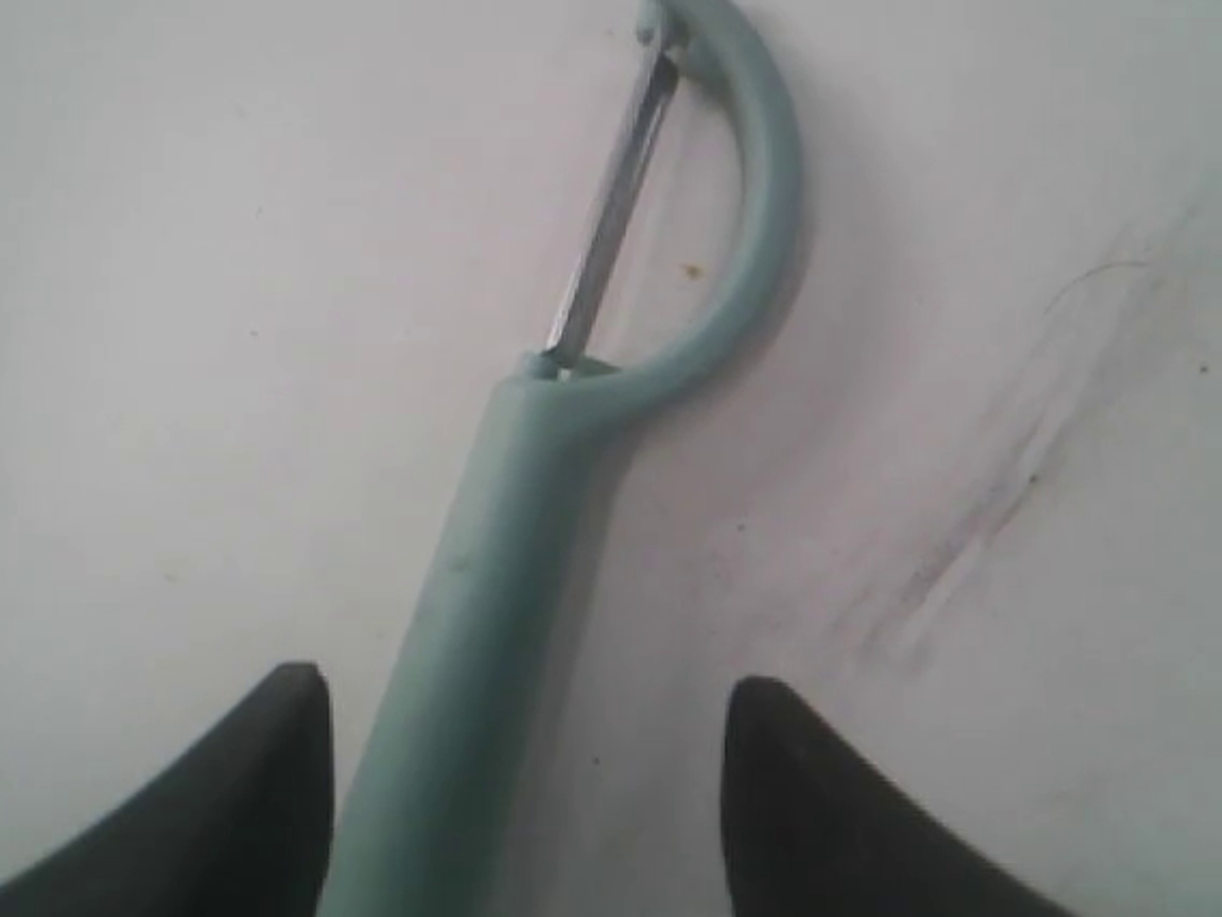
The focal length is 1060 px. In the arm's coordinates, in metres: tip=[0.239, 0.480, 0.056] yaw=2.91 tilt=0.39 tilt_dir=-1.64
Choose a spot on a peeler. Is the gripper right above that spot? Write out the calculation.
Peeler: pixel (485, 649)
Spot straight below the gripper: (538, 697)
Offset right in the picture ≈ -0.007 m
Offset up in the picture ≈ 0.009 m
Picture right, in the arm's axes = (cos(yaw), sin(yaw)) = (cos(2.91), sin(2.91)) = (-0.973, 0.230)
Picture up, in the arm's axes = (-sin(yaw), cos(yaw)) = (-0.230, -0.973)
Move = offset right × picture right + offset up × picture up = -0.007 × (-0.973, 0.230) + 0.009 × (-0.230, -0.973) = (0.005, -0.010) m
Target = tip + move = (0.239, 0.480) + (0.005, -0.010) = (0.244, 0.470) m
Distance to move = √(0.005² + (-0.010)²) = 0.011 m
Lined up (within 0.02 m)? 0.011 < 0.02, so yes
